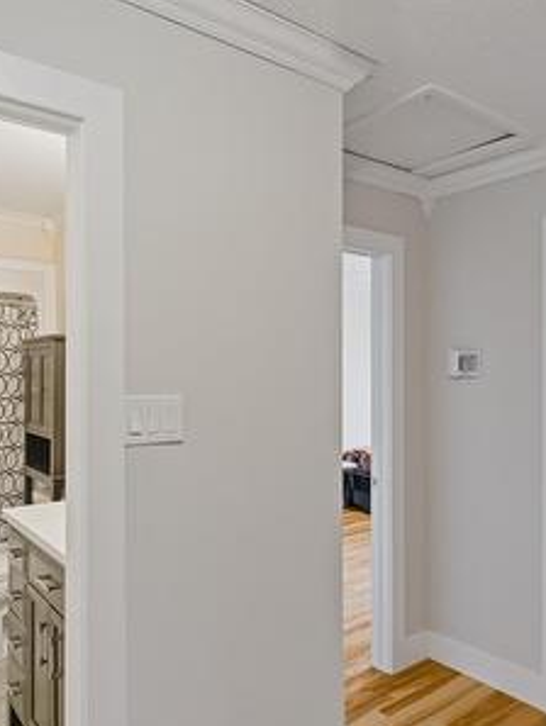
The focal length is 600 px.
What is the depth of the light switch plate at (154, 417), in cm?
150.6
